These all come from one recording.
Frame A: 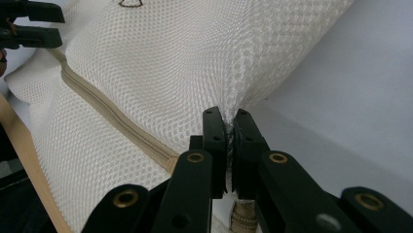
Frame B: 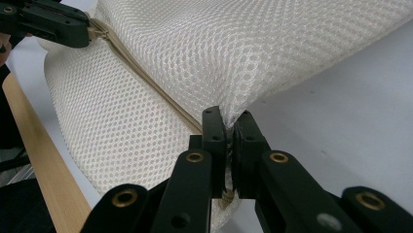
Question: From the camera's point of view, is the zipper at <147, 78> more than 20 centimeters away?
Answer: no

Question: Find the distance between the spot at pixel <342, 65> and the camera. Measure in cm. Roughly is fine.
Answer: 16 centimeters

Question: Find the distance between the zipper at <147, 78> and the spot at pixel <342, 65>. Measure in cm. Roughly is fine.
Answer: 14 centimeters

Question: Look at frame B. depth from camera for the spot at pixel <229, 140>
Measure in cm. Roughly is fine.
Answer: 9 centimeters

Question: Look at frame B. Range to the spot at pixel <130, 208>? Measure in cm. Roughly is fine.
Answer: 5 centimeters

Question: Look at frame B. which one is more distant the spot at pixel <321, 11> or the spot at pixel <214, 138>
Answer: the spot at pixel <321, 11>

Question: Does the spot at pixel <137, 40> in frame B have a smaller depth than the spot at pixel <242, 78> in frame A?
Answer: no

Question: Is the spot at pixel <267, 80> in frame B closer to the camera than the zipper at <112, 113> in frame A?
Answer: yes

